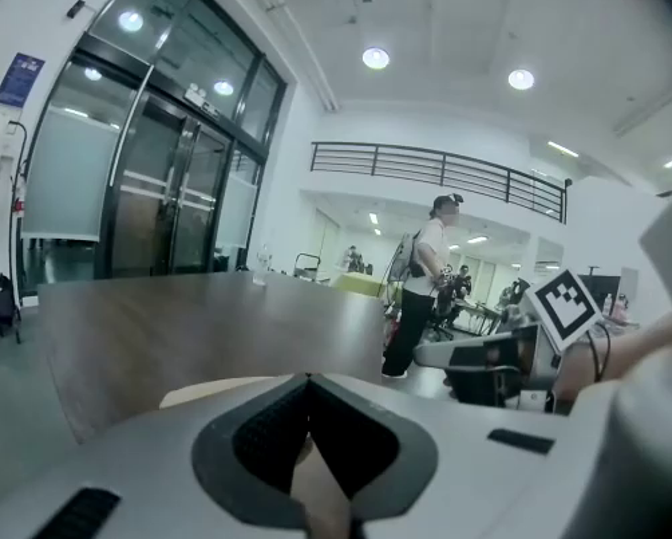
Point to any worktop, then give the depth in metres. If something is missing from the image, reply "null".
x=181, y=323, 0.3 metres
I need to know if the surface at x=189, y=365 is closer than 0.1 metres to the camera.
Nope.
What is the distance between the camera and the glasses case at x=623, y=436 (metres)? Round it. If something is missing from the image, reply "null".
null
